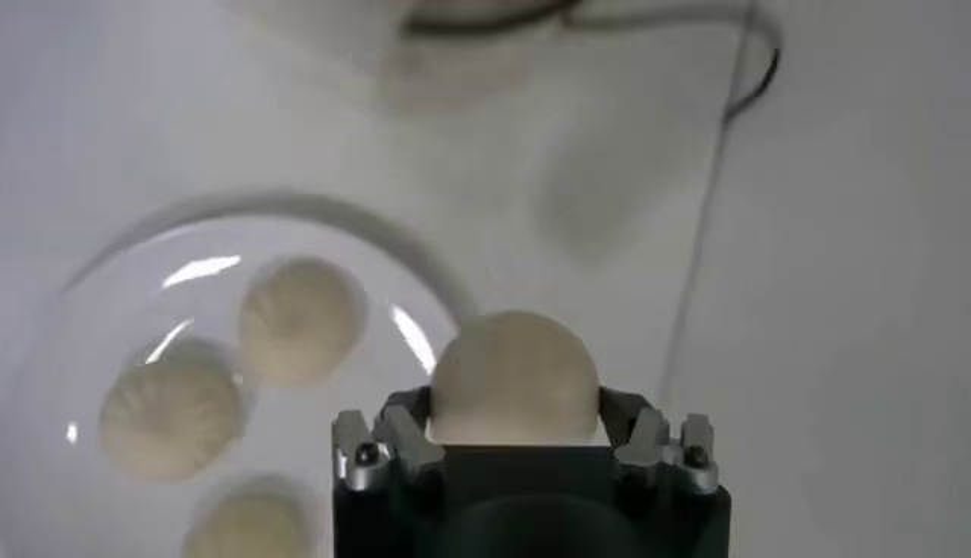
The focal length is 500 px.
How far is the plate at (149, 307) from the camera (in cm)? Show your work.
True size ≈ 21.9 cm
Edge pixels: (228, 217), (228, 493)
Size in pixels = 493 - 217 = 276 px
Depth = focal length × true size / size in pixels = 500 × 21.9 / 276 = 39.7 cm
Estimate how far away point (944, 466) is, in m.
0.539
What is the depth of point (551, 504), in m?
0.134
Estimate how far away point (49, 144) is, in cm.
36.2
